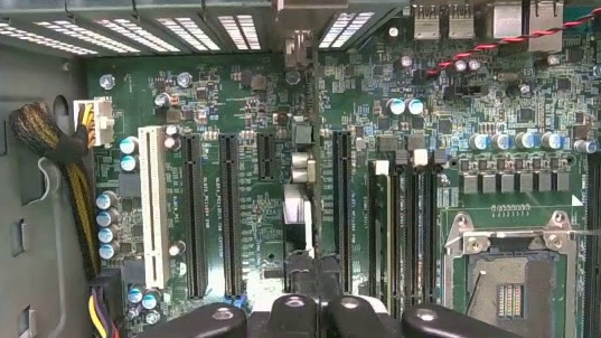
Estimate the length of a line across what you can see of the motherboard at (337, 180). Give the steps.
Physical size ~ 27.5 cm
Edge pixels: (95, 171), (589, 191)
Size in pixels = sqrt((589 - 95)**2 + (191 - 171)**2) = 494 px
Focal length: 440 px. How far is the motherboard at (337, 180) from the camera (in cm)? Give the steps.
Distance from the camera = focal length * physical size / size in pixels = 440 * 27.5 / 494 = 24.5 cm
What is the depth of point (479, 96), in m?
0.24
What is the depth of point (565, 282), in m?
0.25
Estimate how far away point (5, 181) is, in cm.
17.4
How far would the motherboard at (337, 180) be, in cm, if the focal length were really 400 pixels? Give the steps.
Distance from the camera = focal length * physical size / size in pixels = 400 * 27.5 / 494 = 22.3 cm
